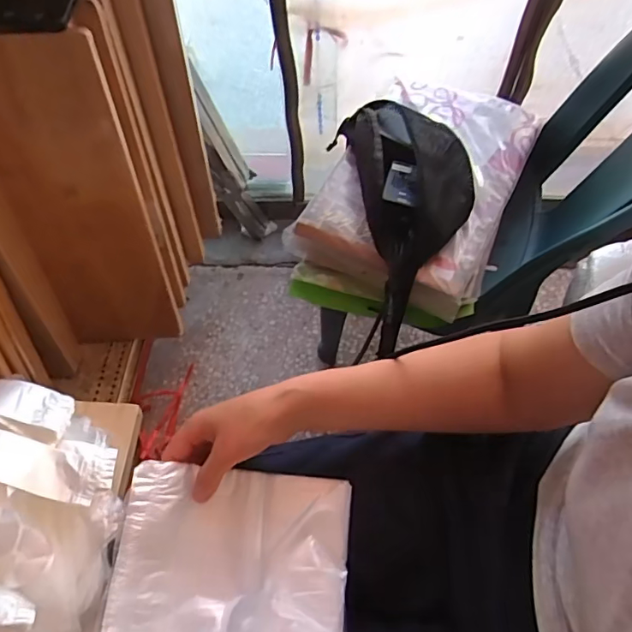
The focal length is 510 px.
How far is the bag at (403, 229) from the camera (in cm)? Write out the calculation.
Opposite edges: (341, 123), (394, 351)
Physical span ~ 30.4 cm
Apparent span = sqrt((394 - 341)**2 + (351 - 123)**2) = 234 px
Depth = focal length * physical span / apparent span = 510 * 30.4 / 234 = 66.3 cm
